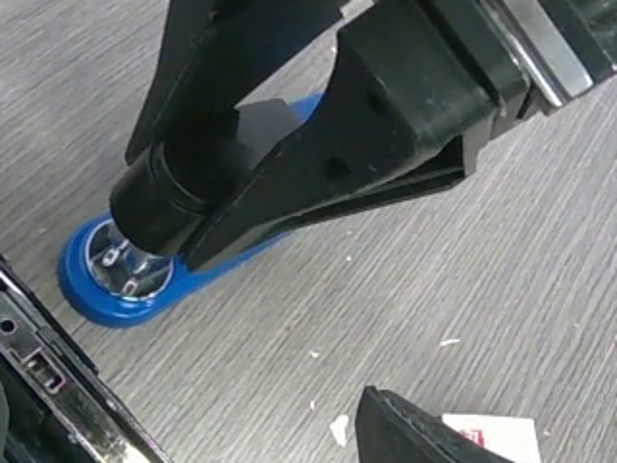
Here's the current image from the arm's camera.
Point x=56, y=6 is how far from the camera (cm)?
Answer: 28.3 cm
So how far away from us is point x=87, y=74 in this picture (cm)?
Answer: 27.5 cm
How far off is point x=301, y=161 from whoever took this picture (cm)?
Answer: 16.1 cm
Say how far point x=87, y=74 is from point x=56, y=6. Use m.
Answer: 0.031 m
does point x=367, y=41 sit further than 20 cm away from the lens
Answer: No
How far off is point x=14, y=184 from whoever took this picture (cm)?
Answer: 24.0 cm
